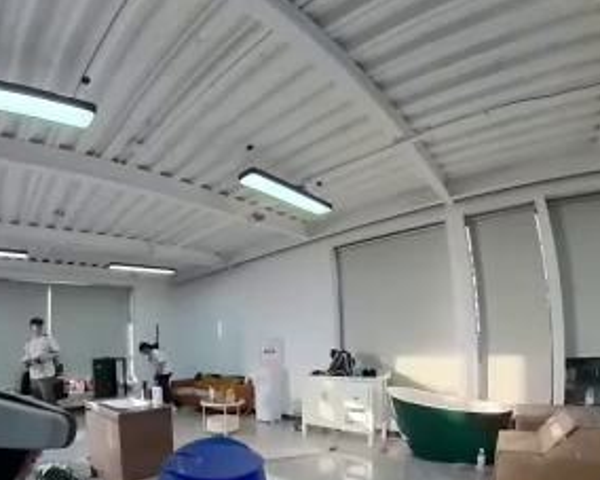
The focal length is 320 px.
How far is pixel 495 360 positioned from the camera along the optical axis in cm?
337.4

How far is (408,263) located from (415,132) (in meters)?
1.87

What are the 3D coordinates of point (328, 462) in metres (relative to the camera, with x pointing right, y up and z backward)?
(0.402, -2.221, -2.824)

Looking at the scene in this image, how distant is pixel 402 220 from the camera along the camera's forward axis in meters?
4.33

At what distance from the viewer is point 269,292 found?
5.38 metres

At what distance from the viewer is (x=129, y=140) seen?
2.47m

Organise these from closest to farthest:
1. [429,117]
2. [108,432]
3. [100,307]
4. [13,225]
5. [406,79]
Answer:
[108,432] → [406,79] → [429,117] → [13,225] → [100,307]

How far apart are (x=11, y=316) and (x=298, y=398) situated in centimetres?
520.2

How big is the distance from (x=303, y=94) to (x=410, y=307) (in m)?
2.91

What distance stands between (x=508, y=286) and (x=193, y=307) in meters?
5.47

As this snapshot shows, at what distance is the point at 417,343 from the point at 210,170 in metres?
3.18

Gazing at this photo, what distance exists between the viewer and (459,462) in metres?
2.63

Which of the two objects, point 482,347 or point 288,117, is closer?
point 288,117

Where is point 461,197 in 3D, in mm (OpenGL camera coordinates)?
(1939, 561, -3963)

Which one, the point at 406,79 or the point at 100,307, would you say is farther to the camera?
the point at 100,307

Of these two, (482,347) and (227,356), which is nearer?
(482,347)

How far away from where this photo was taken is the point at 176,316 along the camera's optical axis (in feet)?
21.52

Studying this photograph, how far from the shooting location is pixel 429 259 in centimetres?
414.8

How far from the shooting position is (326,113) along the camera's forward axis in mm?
2617

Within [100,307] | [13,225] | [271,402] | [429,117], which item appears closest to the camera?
[429,117]

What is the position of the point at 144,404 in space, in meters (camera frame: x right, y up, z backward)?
(-1.179, -1.250, -2.042)

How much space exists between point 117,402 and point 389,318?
3465mm

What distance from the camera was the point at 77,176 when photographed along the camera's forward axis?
7.790 ft
